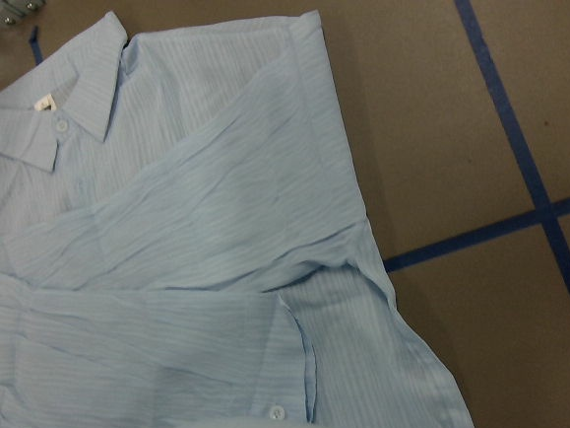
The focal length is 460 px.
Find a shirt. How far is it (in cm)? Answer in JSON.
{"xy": [202, 184], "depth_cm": 39.3}
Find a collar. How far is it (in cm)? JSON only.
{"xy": [89, 59], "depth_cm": 45.0}
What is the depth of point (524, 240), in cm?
30.6
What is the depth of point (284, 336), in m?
0.351
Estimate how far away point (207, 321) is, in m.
0.375
